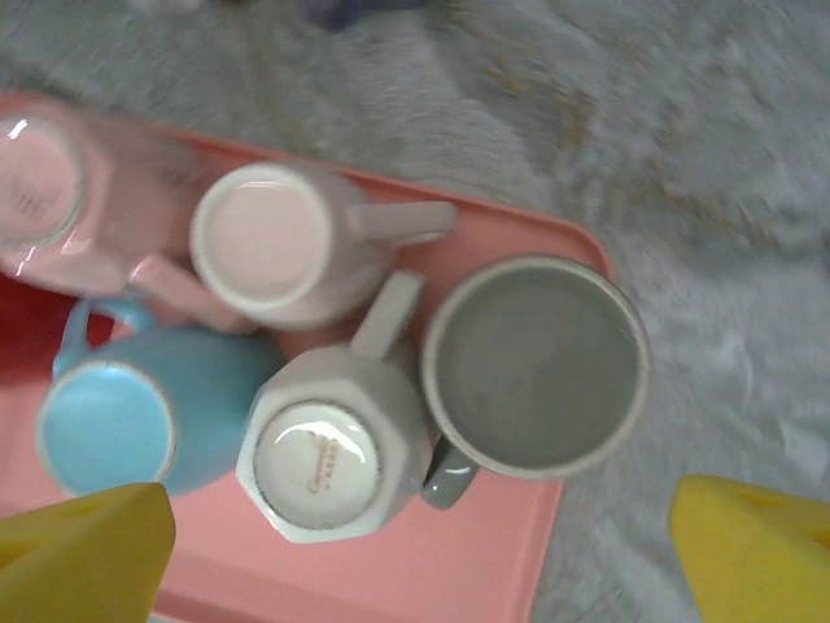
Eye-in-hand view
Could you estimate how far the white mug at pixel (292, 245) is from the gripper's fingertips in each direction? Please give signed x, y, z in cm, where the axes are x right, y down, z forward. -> [-4.6, -6.0, 9.2]
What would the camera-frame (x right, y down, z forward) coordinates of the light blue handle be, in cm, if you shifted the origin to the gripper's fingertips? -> [-15.7, -3.6, 17.5]
